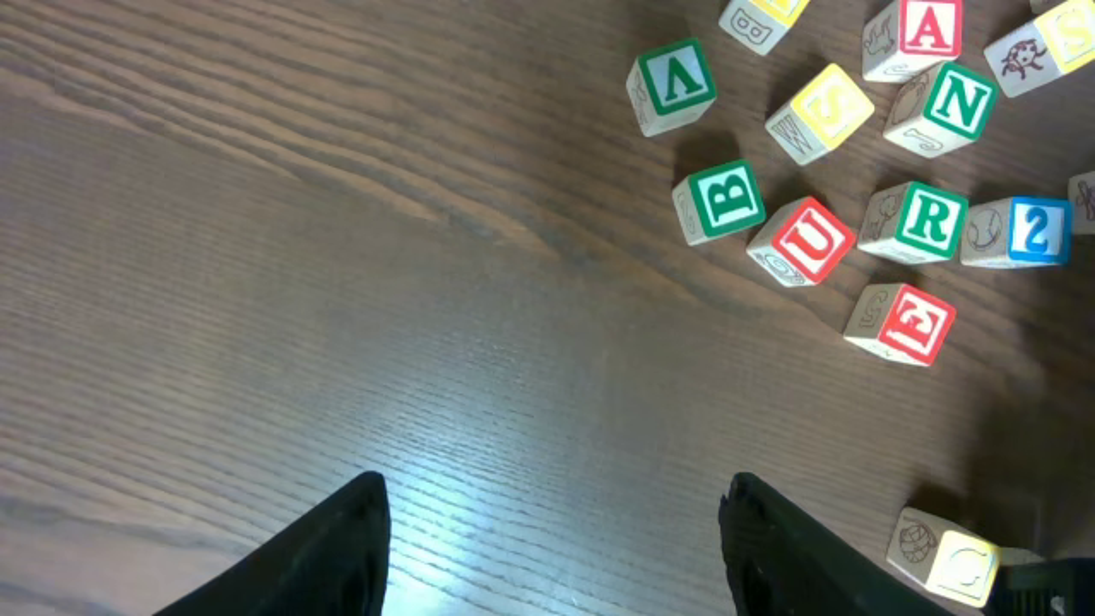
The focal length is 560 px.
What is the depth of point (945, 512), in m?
0.286
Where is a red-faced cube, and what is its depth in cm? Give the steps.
Pixel: (804, 240)
Edges: (773, 276), (829, 211)
Span in the image = sqrt((829 - 773)^2 + (276 - 211)^2) = 86 px
Actual span ≈ 3.9 cm
Distance from the camera = focal length * actual span / span in the image = 560 * 3.9 / 86 = 25.4 cm
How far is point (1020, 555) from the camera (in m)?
0.282
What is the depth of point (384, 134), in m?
0.276
